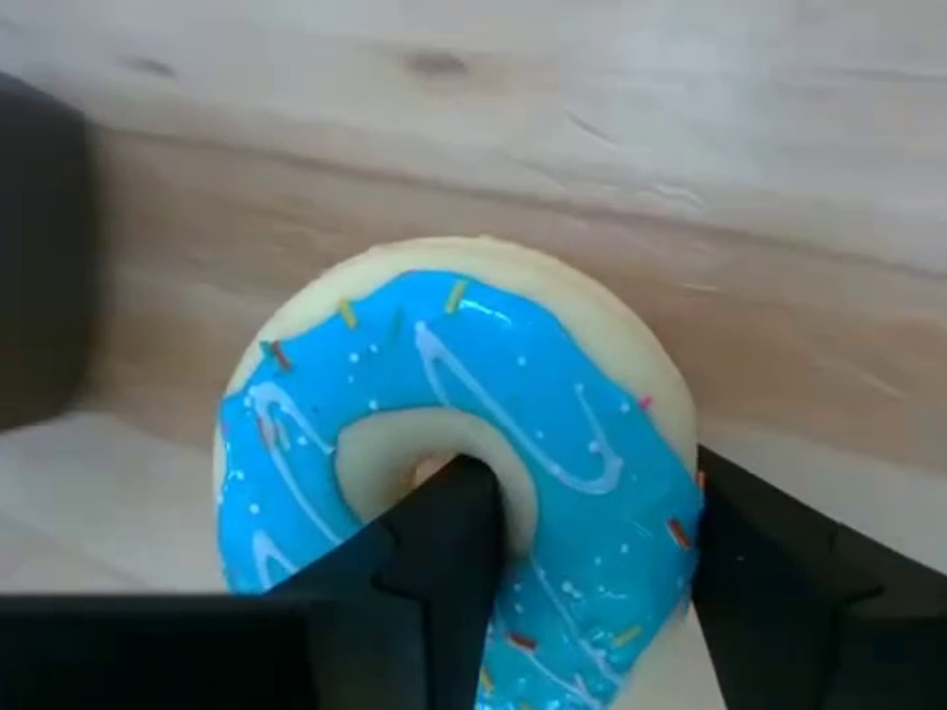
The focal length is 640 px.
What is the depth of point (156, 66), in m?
0.16
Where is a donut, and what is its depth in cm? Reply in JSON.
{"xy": [454, 346], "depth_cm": 8.6}
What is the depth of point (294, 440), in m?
0.09
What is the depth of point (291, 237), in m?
0.15
